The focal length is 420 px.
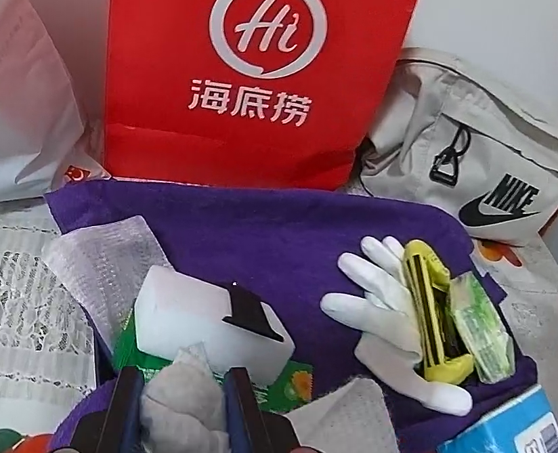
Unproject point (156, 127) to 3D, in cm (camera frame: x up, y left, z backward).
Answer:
(8.3, 9.7, -32.4)

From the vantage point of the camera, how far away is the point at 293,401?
9.40 inches

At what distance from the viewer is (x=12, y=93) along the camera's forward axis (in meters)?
0.218

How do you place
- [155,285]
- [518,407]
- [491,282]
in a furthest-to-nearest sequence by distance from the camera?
[491,282]
[518,407]
[155,285]

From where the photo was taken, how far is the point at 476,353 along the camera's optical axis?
273 millimetres

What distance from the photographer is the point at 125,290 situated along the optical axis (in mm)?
224

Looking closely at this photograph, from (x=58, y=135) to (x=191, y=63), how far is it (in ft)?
0.384

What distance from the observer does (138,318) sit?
0.194m

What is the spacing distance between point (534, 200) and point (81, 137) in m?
0.506

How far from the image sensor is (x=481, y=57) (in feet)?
1.593

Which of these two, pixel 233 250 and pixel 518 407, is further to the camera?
pixel 233 250

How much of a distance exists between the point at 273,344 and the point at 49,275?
0.162 m

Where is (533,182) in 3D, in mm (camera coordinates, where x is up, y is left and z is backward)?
(61, -314, -436)

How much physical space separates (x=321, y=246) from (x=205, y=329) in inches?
6.85

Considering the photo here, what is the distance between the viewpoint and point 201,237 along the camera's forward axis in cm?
31.2

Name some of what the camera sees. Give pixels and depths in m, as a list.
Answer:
- crumpled white cloth [187,424]: 0.103 m
- light green packet [482,332]: 0.268 m
- red paper bag [248,34]: 0.282 m
- purple towel [296,243]: 0.348 m
- white glove [386,318]: 0.289 m
- white foam block [204,325]: 0.200 m

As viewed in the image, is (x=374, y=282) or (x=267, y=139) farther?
(x=267, y=139)

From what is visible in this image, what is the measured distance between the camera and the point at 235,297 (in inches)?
9.14
